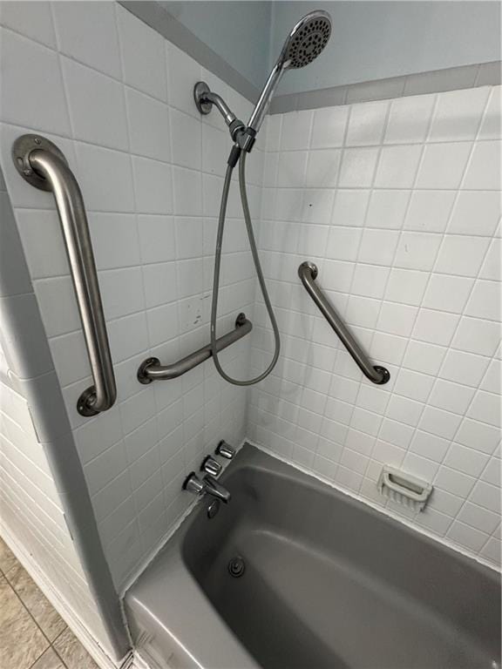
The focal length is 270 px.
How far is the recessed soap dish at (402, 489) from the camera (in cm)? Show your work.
Edges: (379, 476), (429, 499)
Real size ≈ 18.3 cm
Apparent size = √((429 − 379)² + (499 − 476)²) = 55 px
Distance = focal length × real size ÷ apparent size = 270 × 18.3 ÷ 55 = 89.8 cm
